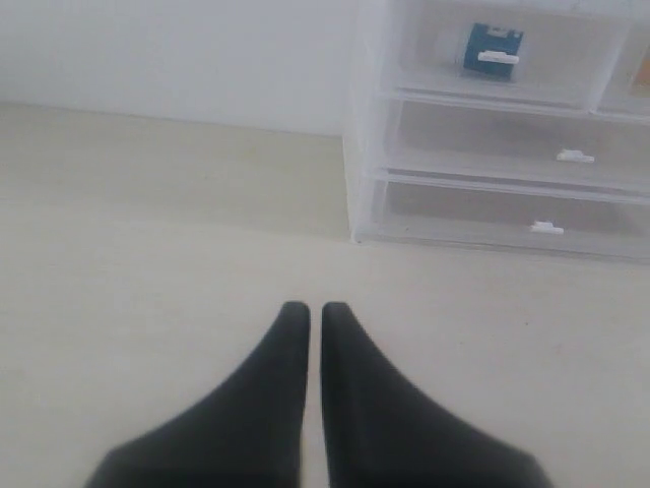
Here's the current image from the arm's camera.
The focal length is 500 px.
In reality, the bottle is 4.1 cm wide.
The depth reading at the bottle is 39.6 cm.
